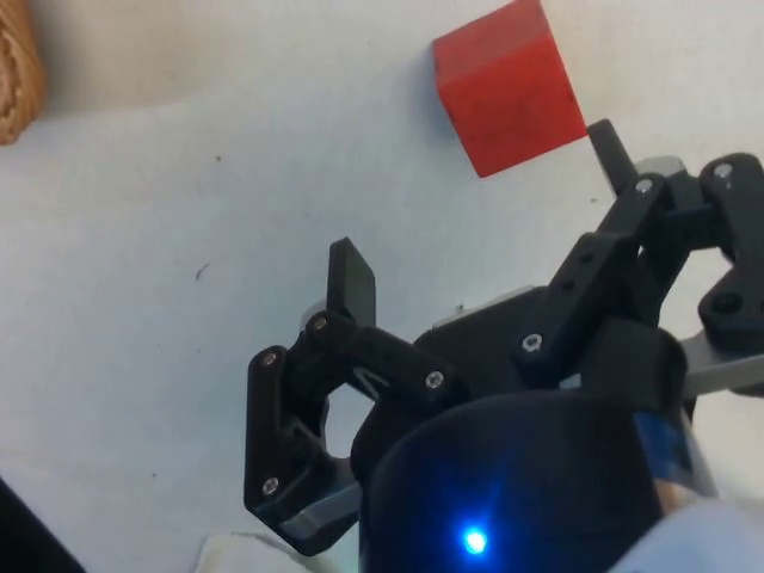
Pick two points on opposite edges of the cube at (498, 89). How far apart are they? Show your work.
Real size: about 4.8 cm
Edges: (447, 110), (563, 63)
Apparent size = sqrt((563 - 447)^2 + (110 - 63)^2) = 125 px
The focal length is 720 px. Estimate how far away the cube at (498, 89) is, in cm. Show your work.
Depth = focal length * real size / apparent size = 720 * 4.8 / 125 = 27.6 cm
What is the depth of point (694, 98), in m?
0.350
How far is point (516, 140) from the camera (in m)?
0.308
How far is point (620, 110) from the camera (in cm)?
35.5
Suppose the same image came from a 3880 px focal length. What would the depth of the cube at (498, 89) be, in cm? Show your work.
Depth = focal length * real size / apparent size = 3880 * 4.8 / 125 = 149.0 cm
